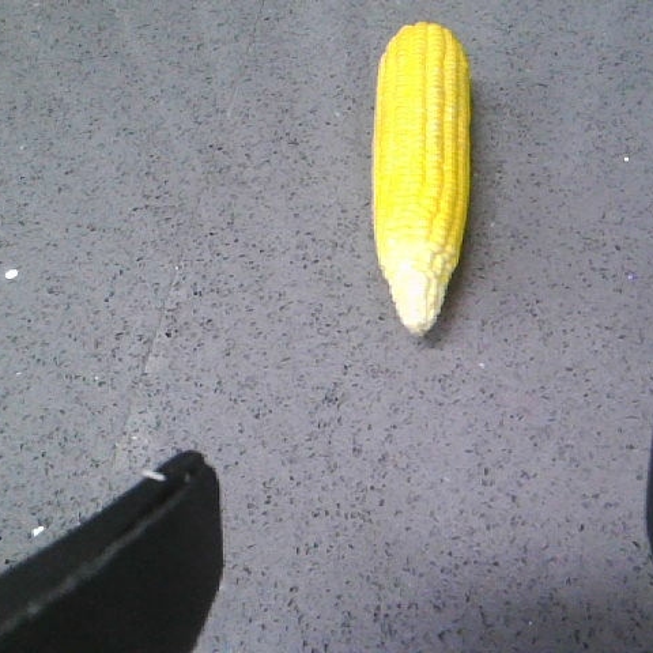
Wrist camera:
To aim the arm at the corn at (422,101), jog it 0.006 meters left and 0.052 meters up.
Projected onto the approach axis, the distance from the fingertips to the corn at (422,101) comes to 0.244 meters.
